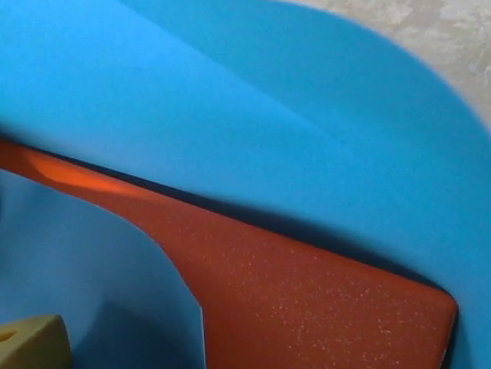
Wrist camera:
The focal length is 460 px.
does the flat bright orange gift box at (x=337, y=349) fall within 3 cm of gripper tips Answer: yep
